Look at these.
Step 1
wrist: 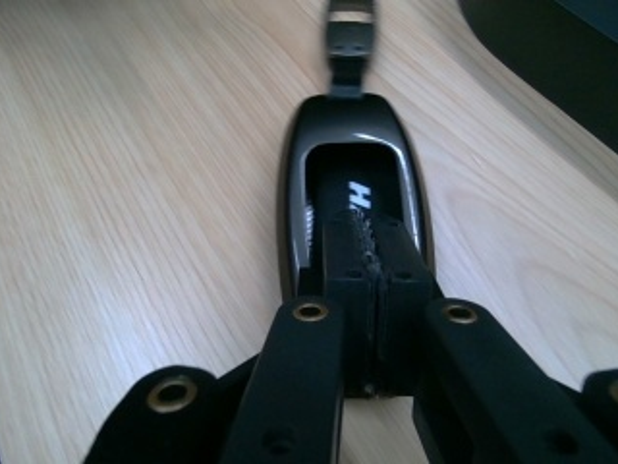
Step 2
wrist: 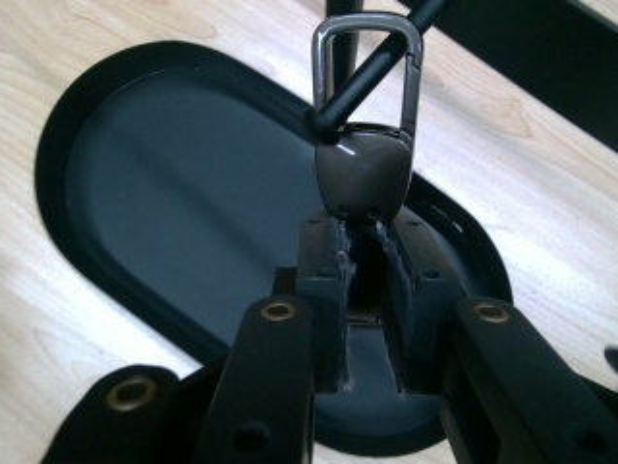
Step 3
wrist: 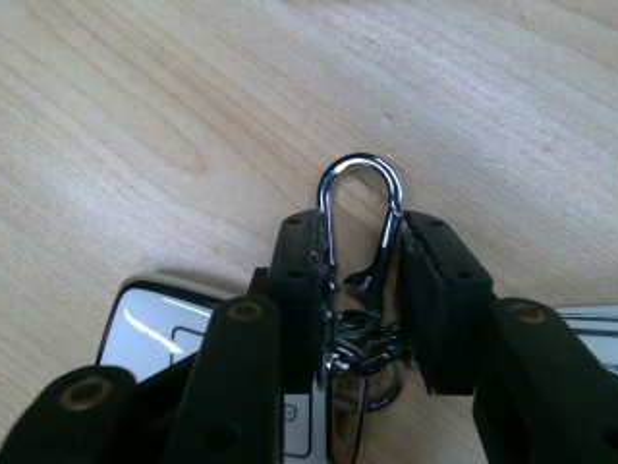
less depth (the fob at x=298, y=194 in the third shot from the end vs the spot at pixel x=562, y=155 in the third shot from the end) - The fob at x=298, y=194 in the third shot from the end.
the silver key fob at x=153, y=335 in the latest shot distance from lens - 100 mm.
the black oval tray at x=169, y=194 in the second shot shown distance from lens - 270 mm.
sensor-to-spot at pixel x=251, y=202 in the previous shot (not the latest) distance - 267 mm.
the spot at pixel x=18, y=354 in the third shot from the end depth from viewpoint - 112 mm.
